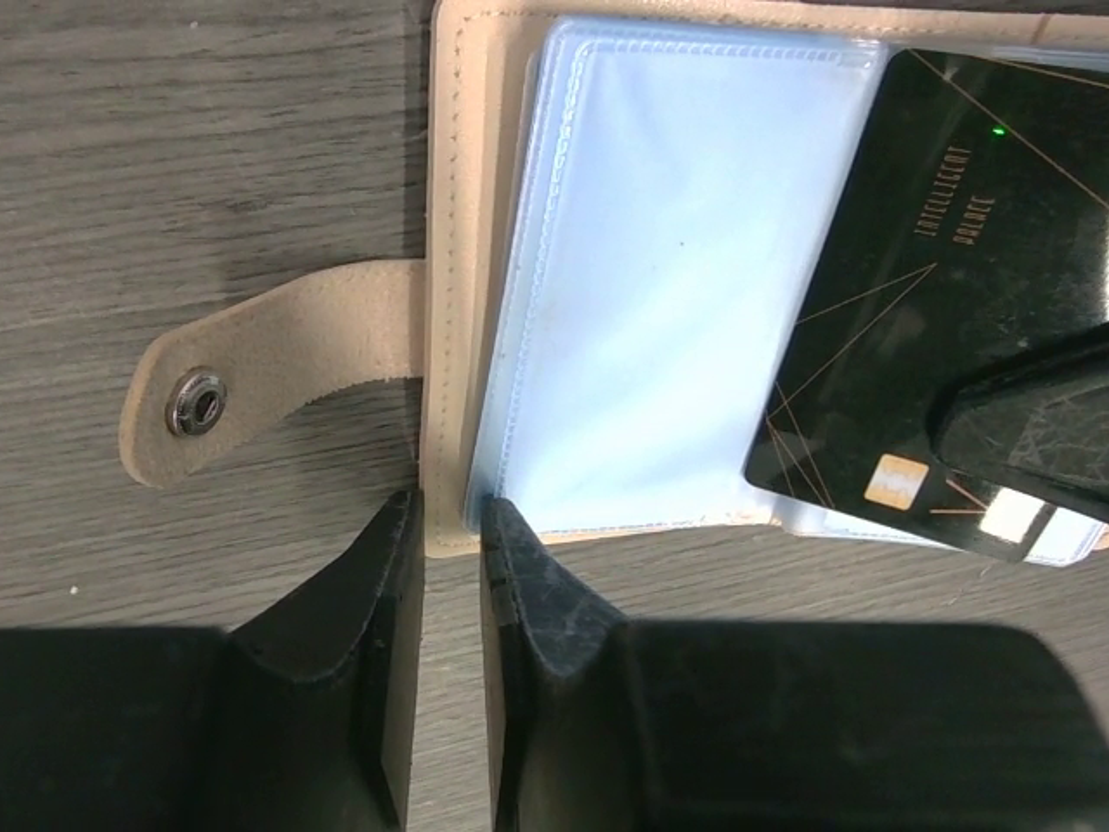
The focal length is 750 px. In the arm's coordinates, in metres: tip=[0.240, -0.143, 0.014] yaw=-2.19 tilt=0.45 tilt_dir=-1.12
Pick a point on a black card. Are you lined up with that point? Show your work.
Black card: pixel (1014, 234)
Where the gripper would land: (442, 503)
Error right in the picture ≈ 0.097 m
Error up in the picture ≈ 0.054 m
Picture right, in the arm's axes = (cos(yaw), sin(yaw)) = (cos(-2.19), sin(-2.19)) = (-0.580, -0.814)
Picture up, in the arm's axes = (-sin(yaw), cos(yaw)) = (0.814, -0.580)
Move = error right × picture right + error up × picture up = 0.097 × (-0.580, -0.814) + 0.054 × (0.814, -0.580) = (-0.012, -0.110) m
New position = tip + move = (0.240, -0.143) + (-0.012, -0.110) = (0.228, -0.253) m
Distance to move = √((-0.012)² + (-0.110)²) = 0.111 m
Lined up (within 0.02 m)? 0.111 ≥ 0.02, so no
